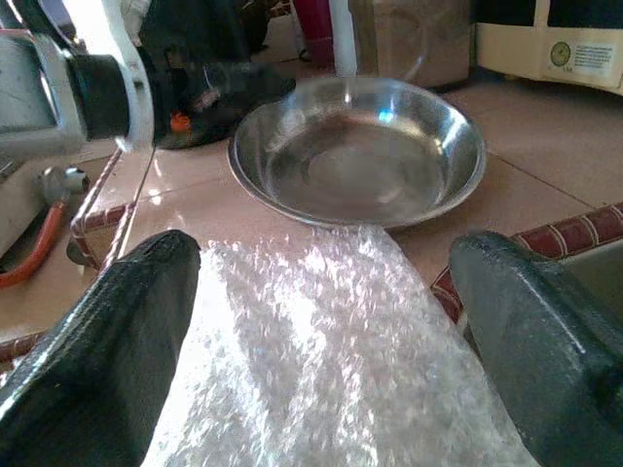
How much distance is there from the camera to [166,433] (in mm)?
120

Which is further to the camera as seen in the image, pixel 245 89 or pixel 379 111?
pixel 379 111

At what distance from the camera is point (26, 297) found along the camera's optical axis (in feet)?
1.504

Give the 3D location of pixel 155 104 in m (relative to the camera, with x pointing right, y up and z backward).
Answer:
(-0.092, 0.073, -0.233)

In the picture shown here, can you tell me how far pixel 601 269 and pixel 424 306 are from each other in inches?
5.42

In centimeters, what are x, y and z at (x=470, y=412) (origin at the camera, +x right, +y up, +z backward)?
(4.5, -5.1, -10.4)

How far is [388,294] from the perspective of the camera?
15.0 cm

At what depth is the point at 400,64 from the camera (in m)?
0.409

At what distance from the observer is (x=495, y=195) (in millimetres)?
250

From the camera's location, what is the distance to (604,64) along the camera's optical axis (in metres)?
0.289

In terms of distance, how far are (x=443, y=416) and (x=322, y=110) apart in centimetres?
24.5

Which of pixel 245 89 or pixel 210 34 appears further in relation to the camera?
pixel 210 34

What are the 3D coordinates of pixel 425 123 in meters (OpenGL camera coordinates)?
(0.089, 0.077, -0.289)

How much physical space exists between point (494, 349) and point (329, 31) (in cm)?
63.3

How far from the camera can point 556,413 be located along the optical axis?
6.2cm

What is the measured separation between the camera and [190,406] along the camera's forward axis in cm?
12.6

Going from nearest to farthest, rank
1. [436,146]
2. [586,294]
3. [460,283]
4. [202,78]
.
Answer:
[586,294]
[460,283]
[202,78]
[436,146]

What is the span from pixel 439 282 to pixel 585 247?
0.086 meters

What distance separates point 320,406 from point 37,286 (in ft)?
1.604

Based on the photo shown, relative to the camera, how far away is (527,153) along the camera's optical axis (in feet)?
0.940

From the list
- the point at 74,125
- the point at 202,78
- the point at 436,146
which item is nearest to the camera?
the point at 74,125

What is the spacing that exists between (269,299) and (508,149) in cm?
23.8

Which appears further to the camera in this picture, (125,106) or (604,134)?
(604,134)
